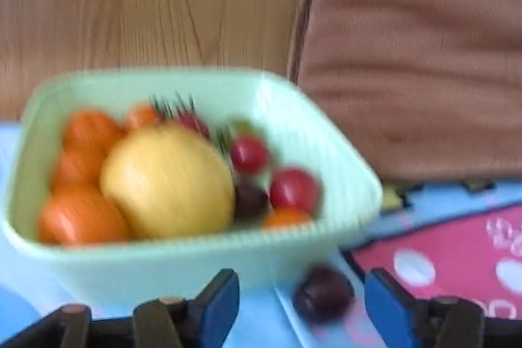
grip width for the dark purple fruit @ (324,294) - 0.026 m.
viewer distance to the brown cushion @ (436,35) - 0.427 m.
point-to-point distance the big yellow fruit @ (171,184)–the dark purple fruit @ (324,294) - 0.081 m.
